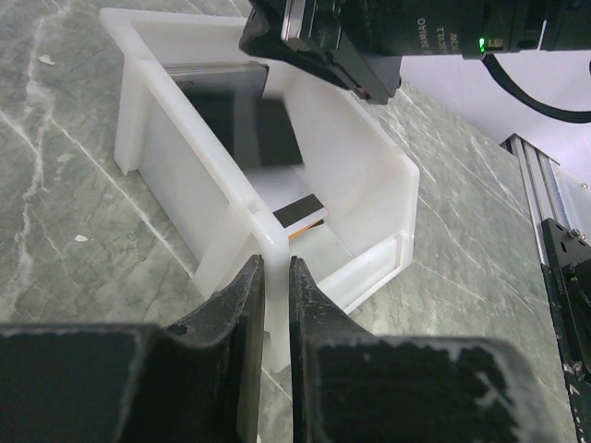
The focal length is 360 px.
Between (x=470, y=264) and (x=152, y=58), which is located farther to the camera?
(x=470, y=264)

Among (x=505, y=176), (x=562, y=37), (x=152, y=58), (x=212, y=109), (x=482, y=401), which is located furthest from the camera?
(x=505, y=176)

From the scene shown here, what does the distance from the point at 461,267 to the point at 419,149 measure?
150mm

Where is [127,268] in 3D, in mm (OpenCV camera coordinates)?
(-85, 23, 184)

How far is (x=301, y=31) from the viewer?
0.359 feet

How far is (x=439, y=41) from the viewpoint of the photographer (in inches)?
5.05

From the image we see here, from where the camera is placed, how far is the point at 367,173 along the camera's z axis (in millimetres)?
226

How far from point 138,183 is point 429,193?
0.870 feet

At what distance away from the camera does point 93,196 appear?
0.652 ft

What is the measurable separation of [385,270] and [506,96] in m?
0.463

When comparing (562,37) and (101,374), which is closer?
(101,374)

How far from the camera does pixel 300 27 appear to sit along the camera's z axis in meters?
0.109

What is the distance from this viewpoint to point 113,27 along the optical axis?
0.168 meters

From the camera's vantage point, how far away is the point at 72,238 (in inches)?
7.11

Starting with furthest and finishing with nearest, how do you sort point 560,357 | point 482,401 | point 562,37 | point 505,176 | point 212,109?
point 505,176 > point 560,357 > point 212,109 > point 562,37 > point 482,401

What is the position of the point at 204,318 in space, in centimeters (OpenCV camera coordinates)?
(-2.0, 2.1, 8.2)

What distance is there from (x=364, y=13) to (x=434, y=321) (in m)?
0.210

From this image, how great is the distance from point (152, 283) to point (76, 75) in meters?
0.162

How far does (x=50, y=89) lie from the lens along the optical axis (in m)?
0.226

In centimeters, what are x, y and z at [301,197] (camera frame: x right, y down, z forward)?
(0.5, -1.8, 24.5)

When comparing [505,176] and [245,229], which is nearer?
[245,229]

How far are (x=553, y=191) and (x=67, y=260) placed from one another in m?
0.578

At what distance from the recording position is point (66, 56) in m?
0.248
